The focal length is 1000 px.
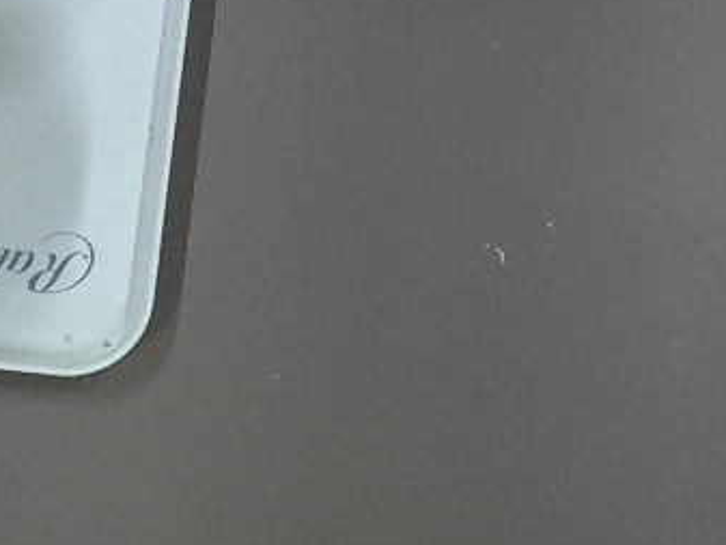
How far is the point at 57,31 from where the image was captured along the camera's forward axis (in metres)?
0.447

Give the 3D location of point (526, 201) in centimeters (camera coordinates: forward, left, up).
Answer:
(45.3, -7.2, 3.1)

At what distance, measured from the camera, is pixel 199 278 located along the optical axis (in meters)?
0.432

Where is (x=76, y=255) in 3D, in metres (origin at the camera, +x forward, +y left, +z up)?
(0.426, 0.123, 0.008)

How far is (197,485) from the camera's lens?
41.2 cm

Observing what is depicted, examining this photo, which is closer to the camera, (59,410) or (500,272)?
(59,410)

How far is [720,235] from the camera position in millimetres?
457

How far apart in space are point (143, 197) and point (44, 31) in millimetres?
87

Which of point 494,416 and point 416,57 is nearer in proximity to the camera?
point 494,416

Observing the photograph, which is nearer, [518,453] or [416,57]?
[518,453]

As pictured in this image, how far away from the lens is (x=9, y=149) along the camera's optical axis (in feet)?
1.426

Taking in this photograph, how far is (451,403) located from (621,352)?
7.8cm

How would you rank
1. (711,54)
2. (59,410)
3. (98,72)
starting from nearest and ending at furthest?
(59,410)
(98,72)
(711,54)

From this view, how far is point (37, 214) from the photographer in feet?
1.406

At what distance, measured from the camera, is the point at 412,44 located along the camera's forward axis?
0.465 m

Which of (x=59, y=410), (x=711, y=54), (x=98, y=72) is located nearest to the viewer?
(x=59, y=410)

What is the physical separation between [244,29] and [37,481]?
8.63 inches

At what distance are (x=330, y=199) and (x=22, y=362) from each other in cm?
15.0

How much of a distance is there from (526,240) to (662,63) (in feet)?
0.343

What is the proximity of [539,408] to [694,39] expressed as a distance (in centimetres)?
18.4

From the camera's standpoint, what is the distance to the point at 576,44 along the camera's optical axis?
47.2 centimetres

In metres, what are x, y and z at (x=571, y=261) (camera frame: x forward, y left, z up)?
(0.448, -0.091, 0.004)

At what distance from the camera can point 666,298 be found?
44.9 centimetres
